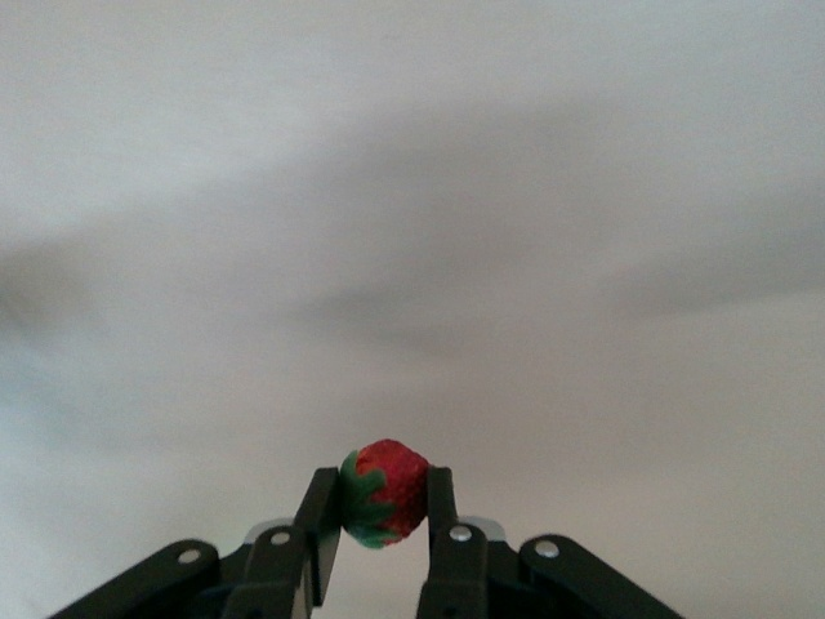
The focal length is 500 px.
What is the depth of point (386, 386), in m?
0.33
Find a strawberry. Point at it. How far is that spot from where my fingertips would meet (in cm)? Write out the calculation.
Where the fingertips would meet: at (382, 493), depth ~ 16.4 cm
Strawberry: at (382, 476), depth ~ 14.6 cm
Ahead = object depth - fingertip depth = 14.6 - 16.4 = -1.8 cm
Right of the fingertips ~ 0.1 cm
Down from the fingertips ~ -1.1 cm
Distance = sqrt(ahead**2 + right**2 + down**2) = sqrt((-1.8)**2 + 0.1**2 + (-1.1)**2) = 2.1 cm
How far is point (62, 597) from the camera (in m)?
0.62
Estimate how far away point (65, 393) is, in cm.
44.5
